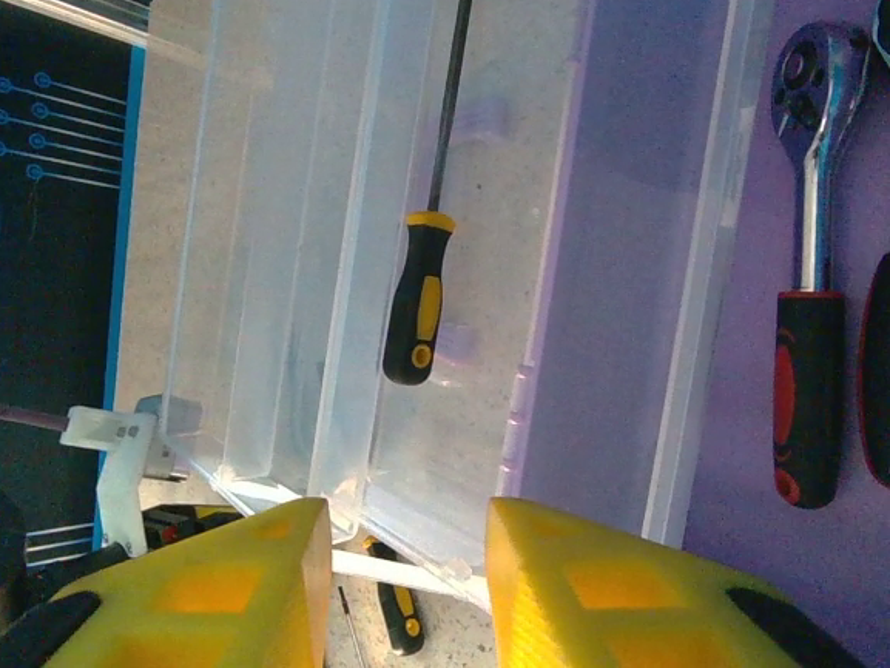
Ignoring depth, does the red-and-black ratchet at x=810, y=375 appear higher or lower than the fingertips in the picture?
Higher.
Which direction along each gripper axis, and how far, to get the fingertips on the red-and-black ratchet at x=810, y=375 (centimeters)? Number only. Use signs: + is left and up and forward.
(-12.3, -2.7, 8.5)
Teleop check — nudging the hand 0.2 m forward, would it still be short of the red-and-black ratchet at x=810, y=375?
No.
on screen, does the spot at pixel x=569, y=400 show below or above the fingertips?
Above.
